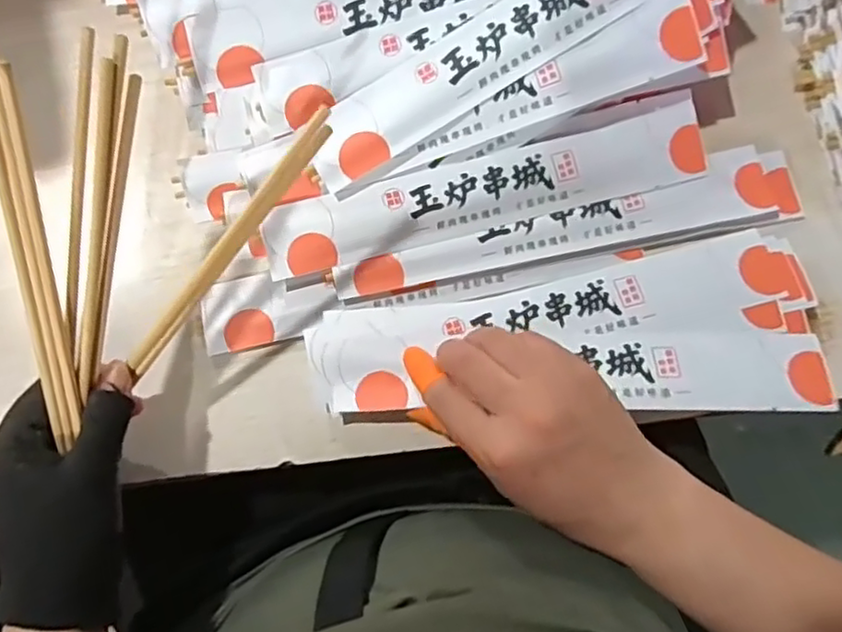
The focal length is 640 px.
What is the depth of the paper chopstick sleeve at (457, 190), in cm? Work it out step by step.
Endpoints: (266, 252), (698, 138)
Actual span ≈ 27.7 cm
Span in pixels = √((698 - 266)² + (252 - 138)²) = 447 px
Distance = focal length · actual span / span in pixels = 640 · 27.7 / 447 = 39.7 cm
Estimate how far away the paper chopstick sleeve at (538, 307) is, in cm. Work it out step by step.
Endpoints: (314, 370), (804, 274)
Actual span ≈ 29.8 cm
Span in pixels = √((804 - 314)² + (370 - 274)²) = 499 px
Distance = focal length · actual span / span in pixels = 640 · 29.8 / 499 = 38.2 cm
